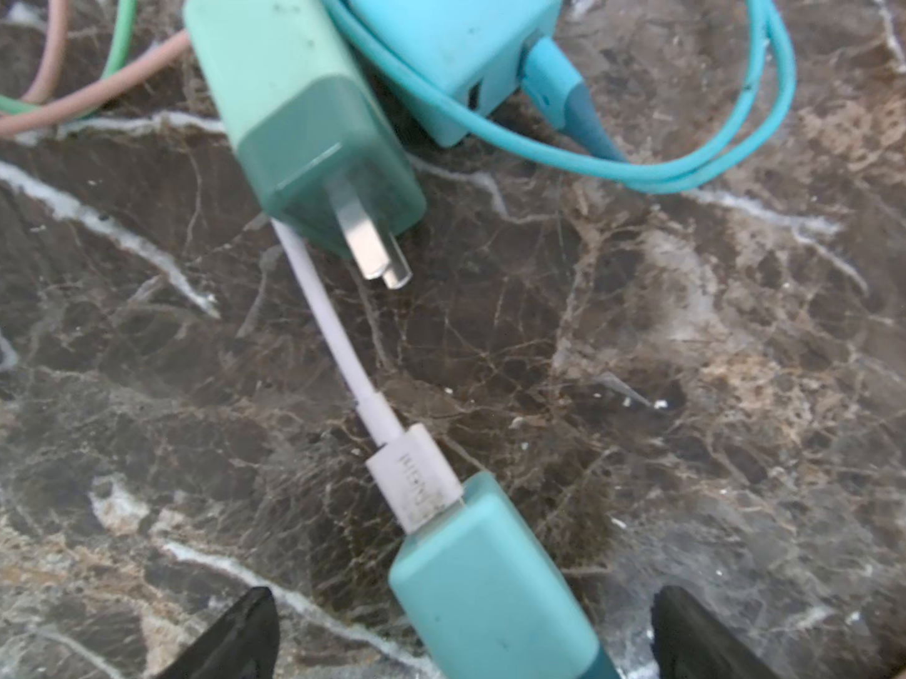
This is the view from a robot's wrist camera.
Query: Laying a cloth over one half of the frame, right or left, which half leaves the green adapter near (310,130) covered?
Result: left
Query: In a mirrored copy of this image, which would be further right, the green adapter near (310,130) or the blue adapter near (453,58)?
Result: the green adapter
